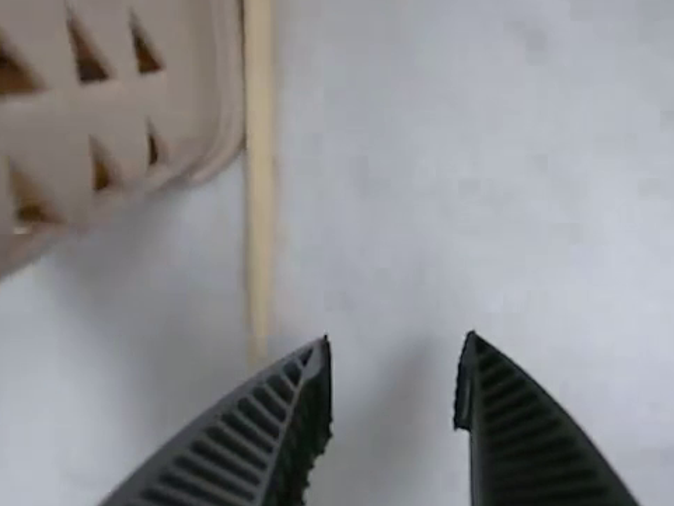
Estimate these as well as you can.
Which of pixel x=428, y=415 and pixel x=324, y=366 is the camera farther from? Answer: pixel x=428, y=415
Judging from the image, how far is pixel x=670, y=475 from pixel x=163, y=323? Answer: 0.127 m
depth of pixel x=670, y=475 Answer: 0.152 m
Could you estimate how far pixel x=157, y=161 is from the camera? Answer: 0.125 m
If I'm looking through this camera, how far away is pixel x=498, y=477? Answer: 0.091 m
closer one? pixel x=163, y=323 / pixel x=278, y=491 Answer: pixel x=278, y=491
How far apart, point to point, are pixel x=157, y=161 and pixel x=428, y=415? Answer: 0.086 m
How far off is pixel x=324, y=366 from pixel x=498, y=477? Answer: 0.040 m
